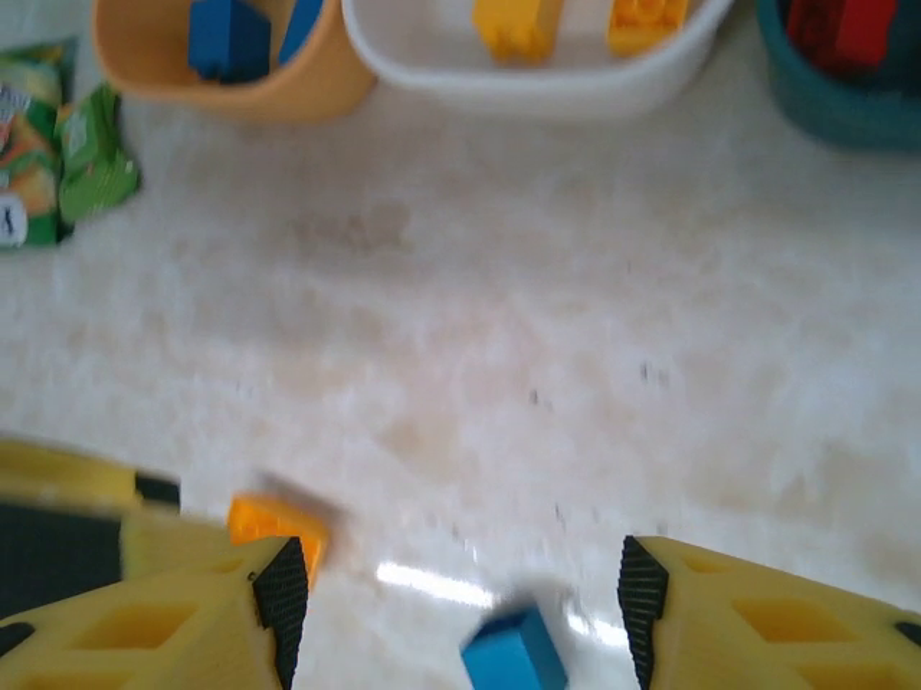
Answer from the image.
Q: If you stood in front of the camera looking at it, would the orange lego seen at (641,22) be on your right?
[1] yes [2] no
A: [2] no
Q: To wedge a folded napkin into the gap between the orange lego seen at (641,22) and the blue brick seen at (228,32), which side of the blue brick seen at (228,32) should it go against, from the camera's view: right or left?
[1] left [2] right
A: [2] right
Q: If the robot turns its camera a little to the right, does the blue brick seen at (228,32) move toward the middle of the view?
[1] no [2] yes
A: [1] no
